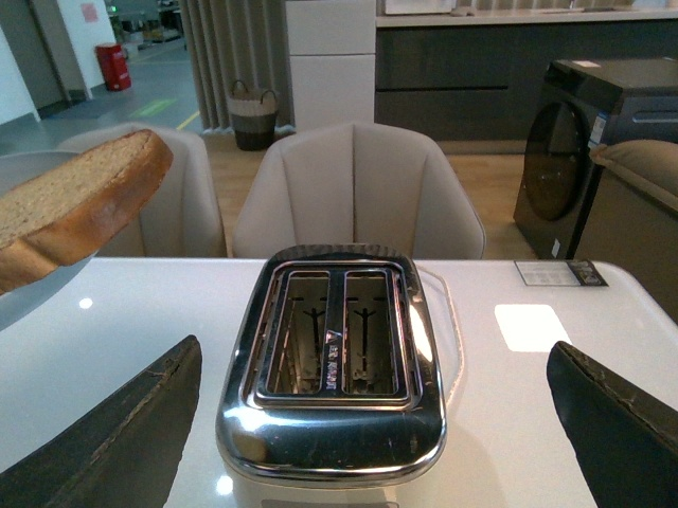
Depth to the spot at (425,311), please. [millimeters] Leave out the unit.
355

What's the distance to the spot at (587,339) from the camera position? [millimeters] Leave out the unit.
600

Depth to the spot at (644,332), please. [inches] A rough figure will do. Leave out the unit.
24

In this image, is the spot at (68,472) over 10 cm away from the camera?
no

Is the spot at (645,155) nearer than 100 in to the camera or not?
yes

